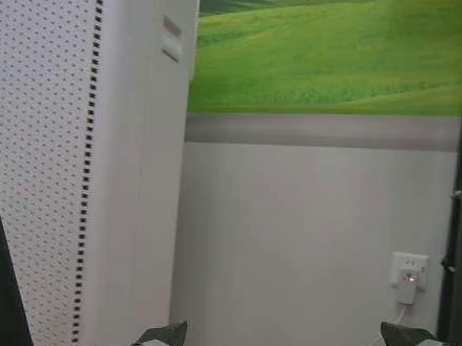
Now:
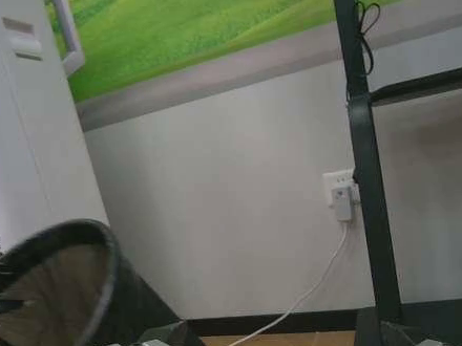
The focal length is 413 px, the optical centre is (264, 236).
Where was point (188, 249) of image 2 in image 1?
[230, 285]
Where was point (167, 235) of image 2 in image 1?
[213, 265]
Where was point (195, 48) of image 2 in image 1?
[306, 100]
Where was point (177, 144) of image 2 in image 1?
[256, 180]
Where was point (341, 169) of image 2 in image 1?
[415, 253]
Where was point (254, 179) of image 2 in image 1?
[323, 237]
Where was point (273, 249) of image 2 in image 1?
[319, 310]
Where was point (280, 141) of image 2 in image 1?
[362, 208]
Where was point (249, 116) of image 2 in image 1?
[337, 176]
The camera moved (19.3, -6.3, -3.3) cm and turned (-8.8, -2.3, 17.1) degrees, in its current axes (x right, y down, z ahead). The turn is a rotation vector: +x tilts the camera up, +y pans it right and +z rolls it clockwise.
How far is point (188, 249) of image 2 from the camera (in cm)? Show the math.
Same point in image 1: (230, 285)
Lens distortion: small
With the camera's turn undone = (230, 285) rotated by (8.8, 2.3, -17.1) degrees = (253, 228)
Disparity in x = 253 - 188 = 65 px
Pixels from centre = 253 - 264 = -11 px
Depth = (focal length · move right - pixels from centre · move ahead) / disparity = (413 · 19.3 - (-11) · (-3.3)) / 65 = (7970.9 - 36.3) / 65 = 7934.6 / 65 = 122.1 cm
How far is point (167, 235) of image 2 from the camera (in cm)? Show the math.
Same point in image 1: (213, 265)
Lens distortion: small
With the camera's turn undone = (213, 265) rotated by (8.8, 2.3, -17.1) degrees = (231, 214)
Disparity in x = 231 - 167 = 64 px
Pixels from centre = 231 - 264 = -33 px
Depth = (focal length · move right - pixels from centre · move ahead) / disparity = (413 · 19.3 - (-33) · (-3.3)) / 64 = (7970.9 - 108.9) / 64 = 7862 / 64 = 122.8 cm
